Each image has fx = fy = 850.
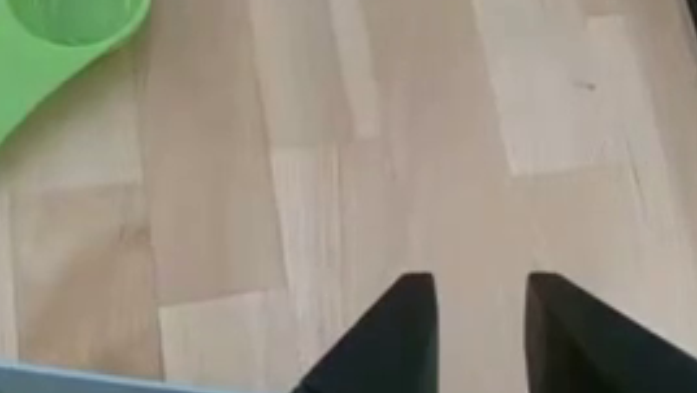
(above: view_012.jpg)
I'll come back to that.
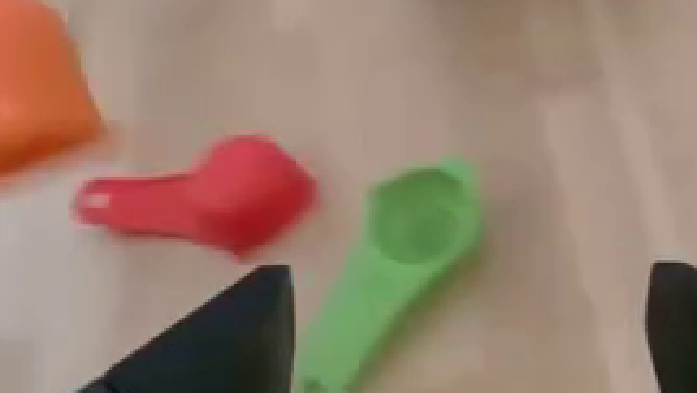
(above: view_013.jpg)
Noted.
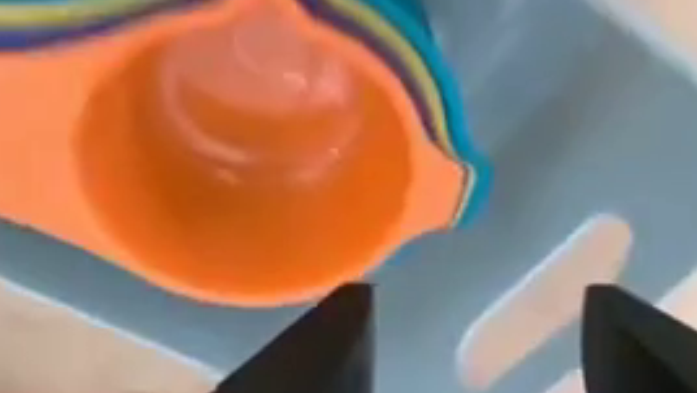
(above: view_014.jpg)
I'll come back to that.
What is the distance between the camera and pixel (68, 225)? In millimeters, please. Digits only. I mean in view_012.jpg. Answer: 309
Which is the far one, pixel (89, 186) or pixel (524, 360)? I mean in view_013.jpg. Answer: pixel (89, 186)
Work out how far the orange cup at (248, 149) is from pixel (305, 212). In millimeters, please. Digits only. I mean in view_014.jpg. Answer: 18
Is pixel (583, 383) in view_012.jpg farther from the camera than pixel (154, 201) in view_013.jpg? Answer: no
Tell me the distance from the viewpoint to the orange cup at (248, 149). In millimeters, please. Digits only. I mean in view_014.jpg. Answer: 183
